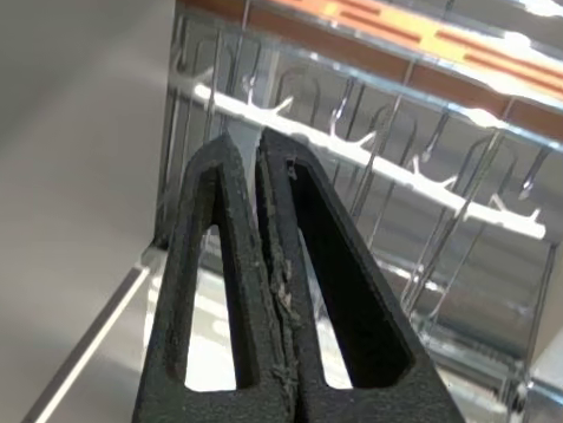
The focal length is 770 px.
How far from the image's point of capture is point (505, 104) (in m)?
0.55

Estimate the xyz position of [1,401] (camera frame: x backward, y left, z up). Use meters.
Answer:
(-0.386, 0.150, -0.101)

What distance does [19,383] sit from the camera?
40.0 centimetres

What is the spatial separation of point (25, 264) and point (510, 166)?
36.1cm

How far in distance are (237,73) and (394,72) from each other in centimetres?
11.8

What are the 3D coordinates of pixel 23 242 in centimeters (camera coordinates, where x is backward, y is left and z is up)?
(-34.4, 12.2, -1.5)

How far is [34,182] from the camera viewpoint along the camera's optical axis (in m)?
0.34

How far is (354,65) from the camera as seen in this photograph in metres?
0.57

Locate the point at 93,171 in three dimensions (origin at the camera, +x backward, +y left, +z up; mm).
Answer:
(-392, 101, 21)

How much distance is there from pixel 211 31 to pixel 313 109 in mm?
98

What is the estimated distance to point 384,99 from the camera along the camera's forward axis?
0.58 meters

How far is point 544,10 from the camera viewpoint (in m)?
0.70

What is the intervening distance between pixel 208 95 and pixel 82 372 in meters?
0.22

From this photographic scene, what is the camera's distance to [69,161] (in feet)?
1.18

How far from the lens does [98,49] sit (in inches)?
13.58

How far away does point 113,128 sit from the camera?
399 mm
